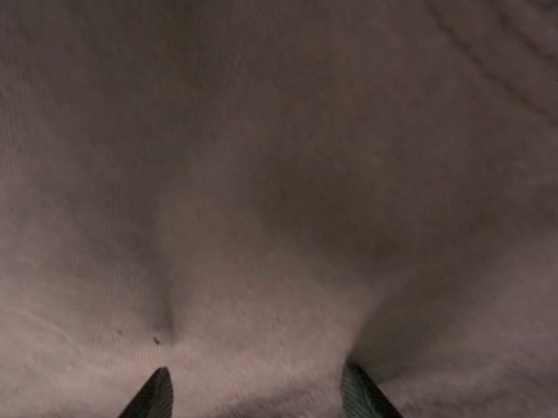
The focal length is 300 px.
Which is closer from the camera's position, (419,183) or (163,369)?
(419,183)

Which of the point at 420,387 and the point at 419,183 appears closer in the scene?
the point at 419,183

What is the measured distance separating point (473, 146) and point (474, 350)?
0.174 feet

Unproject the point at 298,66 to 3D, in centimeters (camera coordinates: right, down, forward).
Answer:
(0.4, -2.9, 6.7)

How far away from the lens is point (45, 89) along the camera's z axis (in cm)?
7.8

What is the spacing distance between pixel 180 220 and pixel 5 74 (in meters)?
0.061

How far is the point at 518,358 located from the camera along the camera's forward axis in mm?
84

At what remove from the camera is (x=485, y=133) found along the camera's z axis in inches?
2.59

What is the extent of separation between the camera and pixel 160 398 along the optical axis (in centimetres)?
8.8

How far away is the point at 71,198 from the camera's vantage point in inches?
3.57

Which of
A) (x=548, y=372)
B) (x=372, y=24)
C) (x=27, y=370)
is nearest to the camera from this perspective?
(x=372, y=24)

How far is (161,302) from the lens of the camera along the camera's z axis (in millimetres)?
101

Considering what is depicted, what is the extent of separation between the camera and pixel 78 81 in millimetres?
76

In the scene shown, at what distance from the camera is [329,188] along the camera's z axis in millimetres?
76

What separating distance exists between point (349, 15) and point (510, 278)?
0.220 feet

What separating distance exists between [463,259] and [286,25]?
0.214 feet

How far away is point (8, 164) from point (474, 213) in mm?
133

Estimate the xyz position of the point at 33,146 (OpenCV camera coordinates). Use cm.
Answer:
(-7.5, -1.8, 8.6)

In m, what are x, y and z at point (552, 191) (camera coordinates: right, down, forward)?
(0.057, -0.003, 0.067)

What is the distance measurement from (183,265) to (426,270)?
0.227 feet

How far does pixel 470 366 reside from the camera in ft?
0.287

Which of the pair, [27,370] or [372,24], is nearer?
[372,24]

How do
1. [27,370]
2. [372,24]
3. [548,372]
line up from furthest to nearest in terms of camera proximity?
1. [27,370]
2. [548,372]
3. [372,24]
